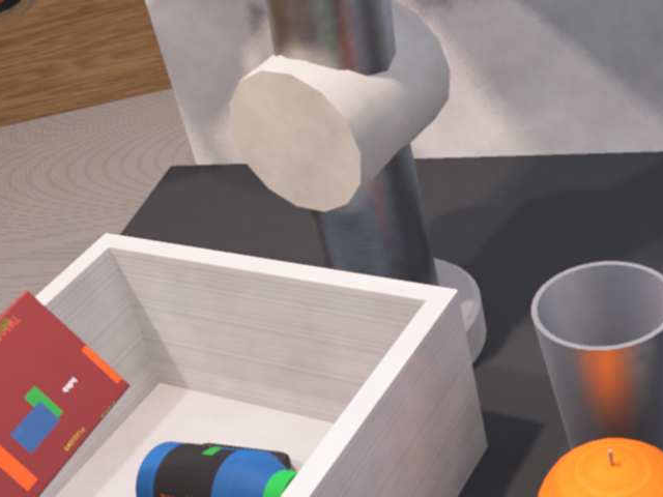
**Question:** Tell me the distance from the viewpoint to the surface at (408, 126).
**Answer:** That's 28.7 inches.

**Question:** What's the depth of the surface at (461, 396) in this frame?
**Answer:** I'd say 27.8 inches.

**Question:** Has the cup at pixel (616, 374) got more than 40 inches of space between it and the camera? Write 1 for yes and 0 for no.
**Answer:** 0

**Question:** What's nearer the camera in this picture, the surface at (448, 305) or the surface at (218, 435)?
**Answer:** I'd say the surface at (448, 305).

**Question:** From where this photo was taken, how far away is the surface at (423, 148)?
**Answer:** Approximately 44.4 inches.

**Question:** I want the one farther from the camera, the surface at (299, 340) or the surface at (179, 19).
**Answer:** The surface at (179, 19) is further away.

